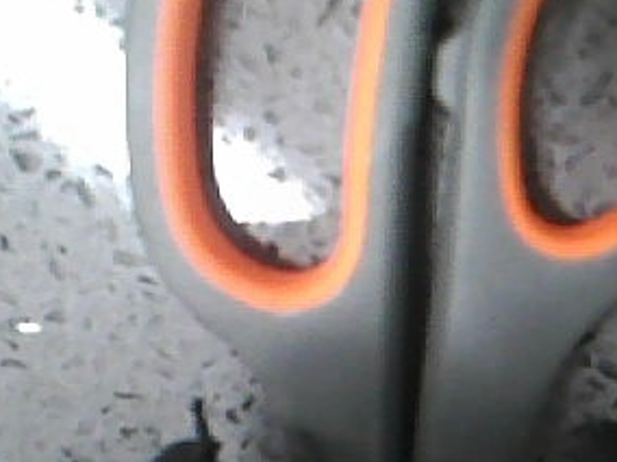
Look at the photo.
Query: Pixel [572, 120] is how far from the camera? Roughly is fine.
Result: 126 millimeters
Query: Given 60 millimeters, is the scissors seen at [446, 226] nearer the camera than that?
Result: No
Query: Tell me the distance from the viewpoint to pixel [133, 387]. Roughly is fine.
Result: 139 millimeters
